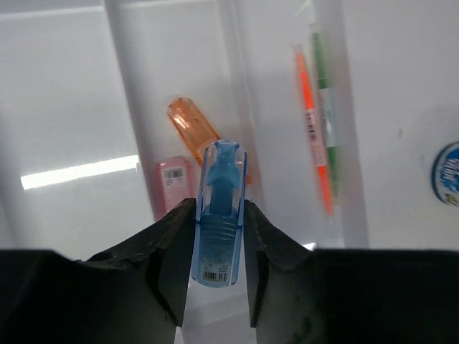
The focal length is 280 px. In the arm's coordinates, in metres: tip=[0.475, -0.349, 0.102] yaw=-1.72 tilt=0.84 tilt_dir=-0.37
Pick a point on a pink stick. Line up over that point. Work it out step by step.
Pink stick: at (172, 186)
Going straight down, the gripper lands at: (218, 206)
Offset right in the picture ≈ -0.021 m
Offset up in the picture ≈ 0.004 m
Picture right, in the arm's axes = (cos(yaw), sin(yaw)) = (cos(-1.72), sin(-1.72)) = (-0.149, -0.989)
Picture up, in the arm's axes = (-sin(yaw), cos(yaw)) = (0.989, -0.149)
Move = offset right * picture right + offset up * picture up = -0.021 * (-0.149, -0.989) + 0.004 * (0.989, -0.149) = (0.007, 0.020) m
Goal = tip + move = (0.475, -0.349) + (0.007, 0.020) = (0.482, -0.329) m
Length of the move = sqrt(0.007^2 + 0.020^2) = 0.021 m
Lined up before the move (within 0.02 m)? 0.021 >= 0.02, so no
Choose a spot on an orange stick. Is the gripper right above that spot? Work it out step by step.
Orange stick: at (192, 127)
Going straight down, the gripper lands at: (218, 206)
Offset right in the picture ≈ -0.007 m
Offset up in the picture ≈ 0.046 m
Picture right, in the arm's axes = (cos(yaw), sin(yaw)) = (cos(-1.72), sin(-1.72)) = (-0.149, -0.989)
Picture up, in the arm's axes = (-sin(yaw), cos(yaw)) = (0.989, -0.149)
Move = offset right * picture right + offset up * picture up = -0.007 * (-0.149, -0.989) + 0.046 * (0.989, -0.149) = (0.047, 0.000) m
Goal = tip + move = (0.475, -0.349) + (0.047, 0.000) = (0.522, -0.349) m
Length of the move = sqrt(0.047^2 + 0.000^2) = 0.047 m
Lined up (within 0.02 m)? 0.047 >= 0.02, so no
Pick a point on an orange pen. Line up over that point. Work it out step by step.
Orange pen: at (310, 115)
Going straight down, the gripper lands at: (218, 206)
Offset right in the picture ≈ 0.092 m
Offset up in the picture ≈ 0.061 m
Picture right, in the arm's axes = (cos(yaw), sin(yaw)) = (cos(-1.72), sin(-1.72)) = (-0.149, -0.989)
Picture up, in the arm's axes = (-sin(yaw), cos(yaw)) = (0.989, -0.149)
Move = offset right * picture right + offset up * picture up = 0.092 * (-0.149, -0.989) + 0.061 * (0.989, -0.149) = (0.047, -0.100) m
Goal = tip + move = (0.475, -0.349) + (0.047, -0.100) = (0.522, -0.449) m
Length of the move = sqrt(0.047^2 + (-0.100)^2) = 0.110 m
Lined up before the move (within 0.02 m)? 0.110 >= 0.02, so no
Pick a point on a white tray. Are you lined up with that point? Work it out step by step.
White tray: at (126, 93)
Going straight down, the gripper lands at: (218, 206)
Offset right in the picture ≈ -0.054 m
Offset up in the picture ≈ 0.071 m
Picture right, in the arm's axes = (cos(yaw), sin(yaw)) = (cos(-1.72), sin(-1.72)) = (-0.149, -0.989)
Picture up, in the arm's axes = (-sin(yaw), cos(yaw)) = (0.989, -0.149)
Move = offset right * picture right + offset up * picture up = -0.054 * (-0.149, -0.989) + 0.071 * (0.989, -0.149) = (0.078, 0.043) m
Goal = tip + move = (0.475, -0.349) + (0.078, 0.043) = (0.553, -0.306) m
Length of the move = sqrt(0.078^2 + 0.043^2) = 0.089 m
Lined up (within 0.02 m)? 0.089 >= 0.02, so no
